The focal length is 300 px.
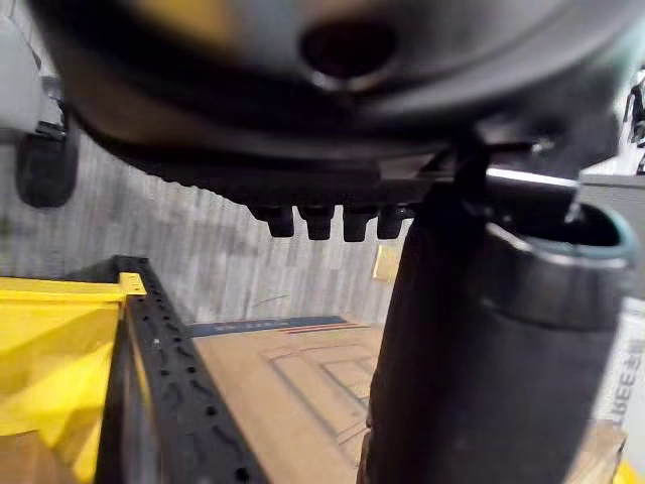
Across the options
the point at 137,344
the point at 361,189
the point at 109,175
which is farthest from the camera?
the point at 109,175

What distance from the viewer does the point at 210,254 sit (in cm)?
69.0

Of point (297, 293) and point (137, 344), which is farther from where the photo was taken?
point (297, 293)

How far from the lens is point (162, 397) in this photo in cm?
21.9

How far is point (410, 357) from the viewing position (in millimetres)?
62

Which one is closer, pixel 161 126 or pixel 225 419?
pixel 161 126

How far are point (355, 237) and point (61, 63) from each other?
5.21 inches

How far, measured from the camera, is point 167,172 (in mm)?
62

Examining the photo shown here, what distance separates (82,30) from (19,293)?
45.8 cm

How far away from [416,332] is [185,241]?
685 millimetres

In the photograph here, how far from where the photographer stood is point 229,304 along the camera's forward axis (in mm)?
732

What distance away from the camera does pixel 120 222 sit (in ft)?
1.891

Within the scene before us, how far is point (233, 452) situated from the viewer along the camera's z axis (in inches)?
7.75

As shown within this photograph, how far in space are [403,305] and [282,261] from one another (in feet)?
2.467

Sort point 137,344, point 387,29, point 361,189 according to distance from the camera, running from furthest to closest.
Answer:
point 137,344, point 361,189, point 387,29

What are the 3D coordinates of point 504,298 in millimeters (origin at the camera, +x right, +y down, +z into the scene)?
(26, 6, 47)

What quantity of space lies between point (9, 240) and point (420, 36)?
0.711 m

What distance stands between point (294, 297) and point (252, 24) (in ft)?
2.669

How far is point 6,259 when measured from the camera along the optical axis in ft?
1.613

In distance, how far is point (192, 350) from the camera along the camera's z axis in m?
0.297

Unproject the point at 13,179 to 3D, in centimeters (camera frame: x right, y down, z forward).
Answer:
(-51.2, -12.4, 46.7)

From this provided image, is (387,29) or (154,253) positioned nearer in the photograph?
(387,29)

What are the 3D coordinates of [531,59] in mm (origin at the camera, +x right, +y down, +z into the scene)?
(27, -28, 42)
